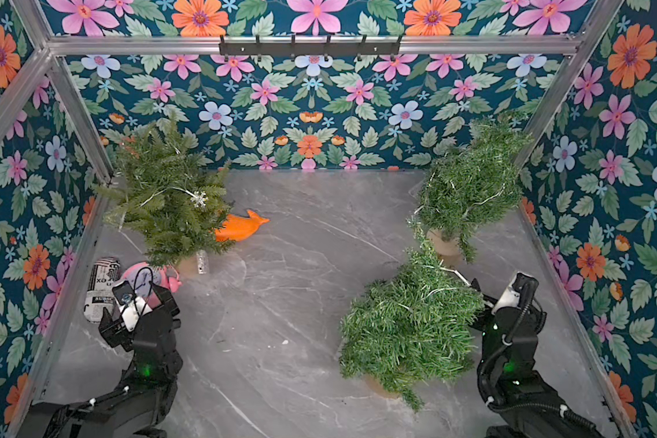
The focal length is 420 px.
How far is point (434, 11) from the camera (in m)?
0.904
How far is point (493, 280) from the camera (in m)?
1.014
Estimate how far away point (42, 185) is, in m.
0.982
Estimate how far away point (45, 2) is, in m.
0.889
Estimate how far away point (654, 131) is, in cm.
78.9
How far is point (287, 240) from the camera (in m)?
1.081
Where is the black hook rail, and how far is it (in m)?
(225, 48), 0.933 m
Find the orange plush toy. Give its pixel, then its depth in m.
(236, 227), 1.060 m
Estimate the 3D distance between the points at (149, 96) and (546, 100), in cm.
99.8
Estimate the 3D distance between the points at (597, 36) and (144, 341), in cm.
109.8
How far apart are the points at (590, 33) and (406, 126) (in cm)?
43.6
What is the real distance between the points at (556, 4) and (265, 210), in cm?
80.7
